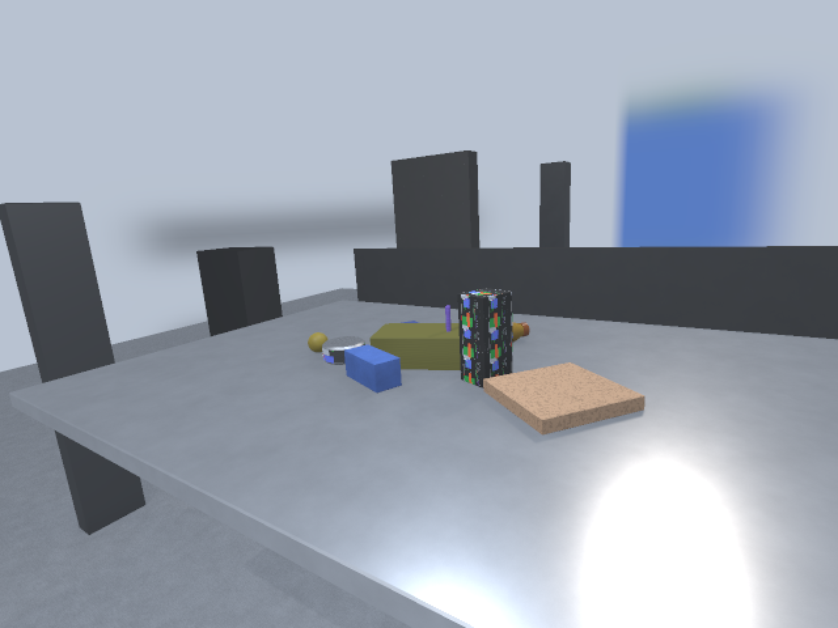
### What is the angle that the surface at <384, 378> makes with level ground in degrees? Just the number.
90

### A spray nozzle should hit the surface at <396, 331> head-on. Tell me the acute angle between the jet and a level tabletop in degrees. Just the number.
89

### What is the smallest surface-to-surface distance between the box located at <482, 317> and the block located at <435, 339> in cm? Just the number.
1.6

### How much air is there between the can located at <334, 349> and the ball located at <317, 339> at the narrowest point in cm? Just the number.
1.8

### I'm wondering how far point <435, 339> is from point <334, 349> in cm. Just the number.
20.1

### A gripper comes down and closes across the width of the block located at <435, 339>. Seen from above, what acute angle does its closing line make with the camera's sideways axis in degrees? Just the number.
78

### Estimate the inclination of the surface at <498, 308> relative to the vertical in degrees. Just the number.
0

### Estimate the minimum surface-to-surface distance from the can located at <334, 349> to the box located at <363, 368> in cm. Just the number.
5.1

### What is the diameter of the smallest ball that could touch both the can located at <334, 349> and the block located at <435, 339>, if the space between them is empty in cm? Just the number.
3.3

